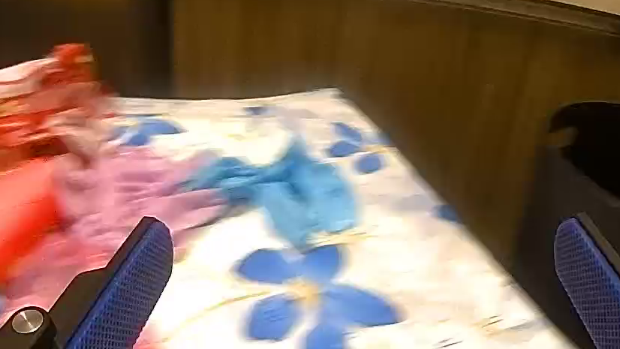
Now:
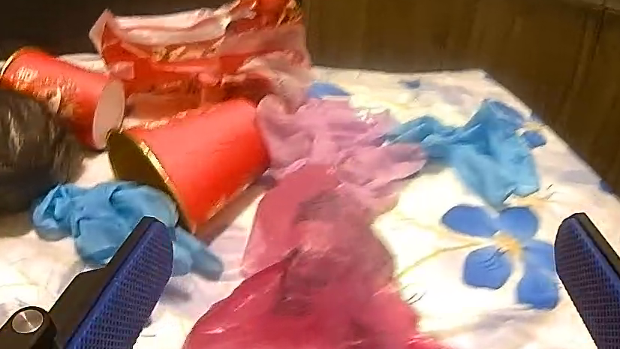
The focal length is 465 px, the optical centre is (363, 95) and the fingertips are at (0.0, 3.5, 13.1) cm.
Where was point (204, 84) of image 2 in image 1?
[16, 143]
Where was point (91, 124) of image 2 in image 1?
out of view
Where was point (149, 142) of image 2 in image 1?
out of view
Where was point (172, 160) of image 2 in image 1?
out of view
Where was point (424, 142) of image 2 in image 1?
[221, 186]
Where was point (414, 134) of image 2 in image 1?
[213, 178]
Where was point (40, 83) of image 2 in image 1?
out of view
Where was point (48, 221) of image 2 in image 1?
out of view
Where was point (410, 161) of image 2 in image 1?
[205, 207]
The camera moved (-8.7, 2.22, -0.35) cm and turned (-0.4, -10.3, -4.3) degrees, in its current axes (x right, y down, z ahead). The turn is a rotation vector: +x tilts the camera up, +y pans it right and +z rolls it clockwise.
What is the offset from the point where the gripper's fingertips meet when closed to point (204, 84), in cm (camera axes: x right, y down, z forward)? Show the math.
Match in image 1: (16, 143)
Lens distortion: too large to triangulate
Estimated depth ≈ 29.2 cm
Right of the camera ≈ -10.4 cm
Down from the camera ≈ -0.7 cm
Offset = (right, down, depth) - fingertips = (-10.4, -0.7, 29.2) - (0.0, 3.5, 13.1) = (-10.4, -4.2, 16.1) cm
Would the fingertips close on that exact spot? no
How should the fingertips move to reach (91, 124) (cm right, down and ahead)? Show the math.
Match in image 1: out of view, so can't triangulate
Estimated depth ≈ 27.6 cm
Right of the camera ≈ -18.4 cm
Down from the camera ≈ 2.0 cm
Offset = (right, down, depth) - fingertips = (-18.4, 2.0, 27.6) - (0.0, 3.5, 13.1) = (-18.4, -1.5, 14.5) cm
Would the fingertips close on that exact spot? no
